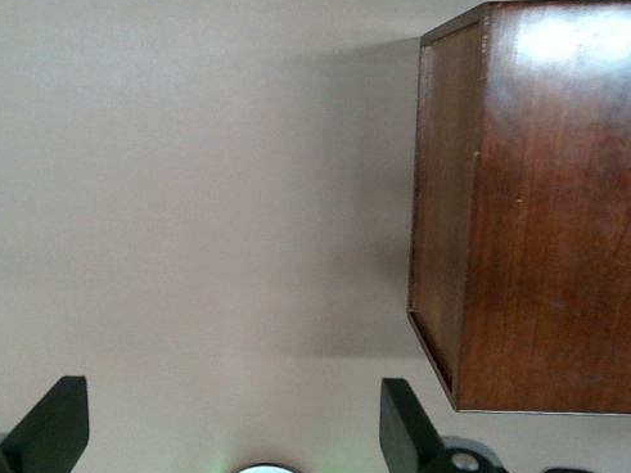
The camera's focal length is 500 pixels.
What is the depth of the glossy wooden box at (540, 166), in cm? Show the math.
Actual size: about 33.8 cm
Edge pixels: (540, 1), (540, 410)
Apparent size = 410 - 1 = 409 px
Distance = focal length * actual size / apparent size = 500 * 33.8 / 409 = 41.3 cm
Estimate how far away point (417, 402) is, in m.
0.133
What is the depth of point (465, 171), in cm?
41.5
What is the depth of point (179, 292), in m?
0.659
